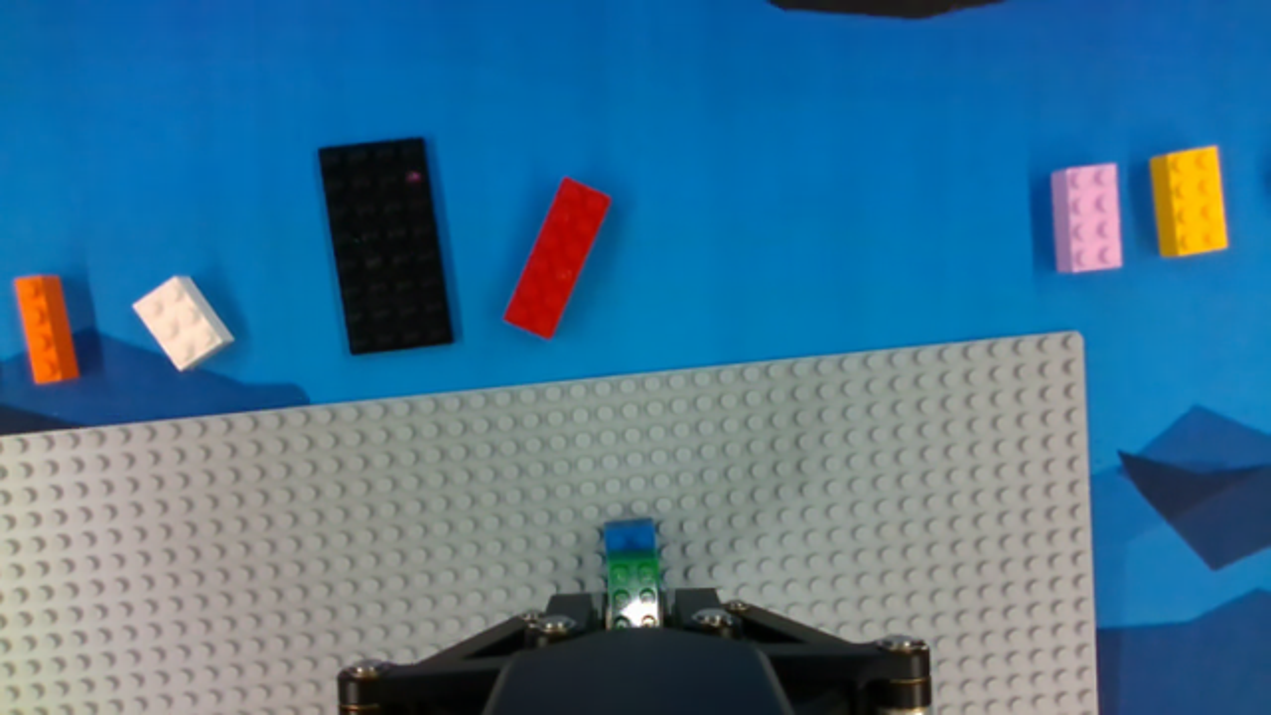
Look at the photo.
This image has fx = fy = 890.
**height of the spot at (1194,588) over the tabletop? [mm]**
0 millimeters

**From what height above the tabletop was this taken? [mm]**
285 millimeters

